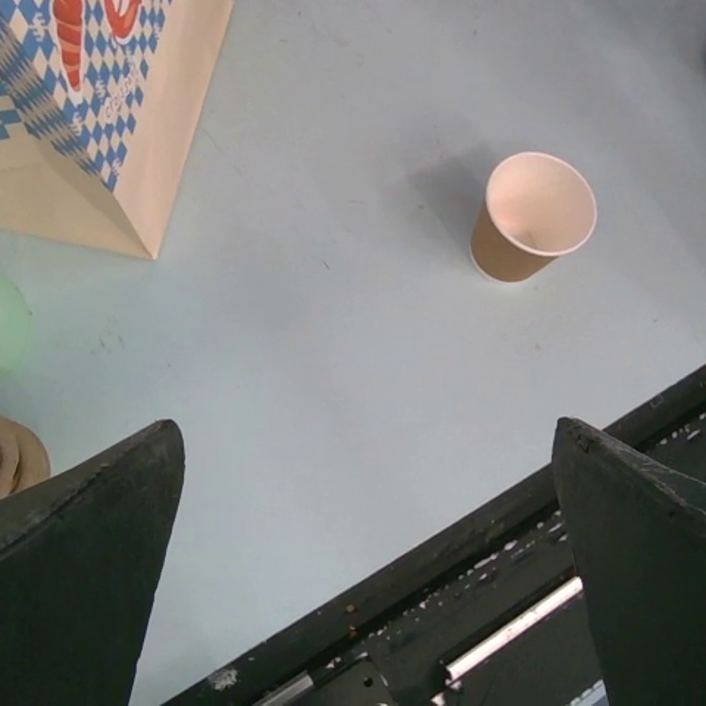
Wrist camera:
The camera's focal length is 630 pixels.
Question: To tap the paper cup at 537,219 on the edge nearest to the gripper, which edge should the gripper aim for, left or right as seen by the camera?
Answer: left

Question: If only the right half of the picture were kept, would the paper cup at 537,219 be cropped out?
Answer: no

